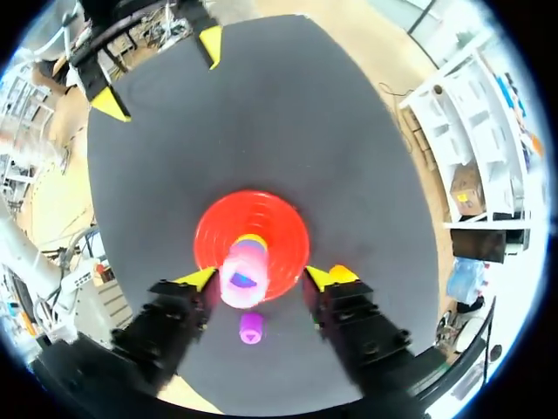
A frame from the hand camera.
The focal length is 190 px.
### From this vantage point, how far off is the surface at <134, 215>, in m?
I'd estimate 0.273 m.

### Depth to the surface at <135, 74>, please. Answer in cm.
It's 28.5 cm away.

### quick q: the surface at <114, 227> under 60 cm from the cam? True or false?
true

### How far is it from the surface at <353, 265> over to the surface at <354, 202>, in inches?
Around 4.3 in, point to point.

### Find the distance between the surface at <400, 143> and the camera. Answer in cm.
Somewhere near 28.9 cm.

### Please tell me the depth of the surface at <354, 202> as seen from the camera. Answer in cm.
28.3 cm or so.

